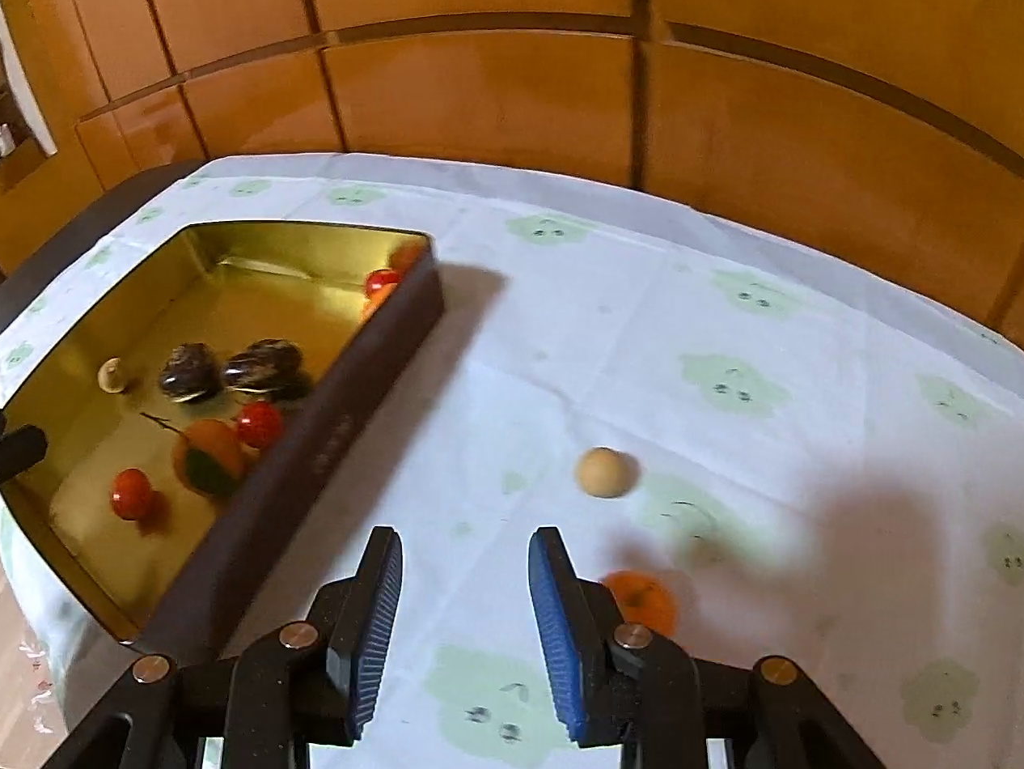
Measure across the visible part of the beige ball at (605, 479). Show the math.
Real size ≈ 2.3 cm
Edge pixels: (600, 498), (613, 449)
Size in pixels = √((613 − 600)² + (498 − 449)²) = 51 px
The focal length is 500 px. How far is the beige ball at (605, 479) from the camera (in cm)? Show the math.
Distance from the camera = focal length × real size / size in pixels = 500 × 2.3 / 51 = 22.5 cm
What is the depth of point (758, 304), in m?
0.30
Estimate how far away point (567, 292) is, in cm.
32.7
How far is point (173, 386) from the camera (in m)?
0.29
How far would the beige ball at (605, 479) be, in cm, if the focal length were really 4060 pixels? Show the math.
Distance from the camera = focal length × real size / size in pixels = 4060 × 2.3 / 51 = 183.1 cm
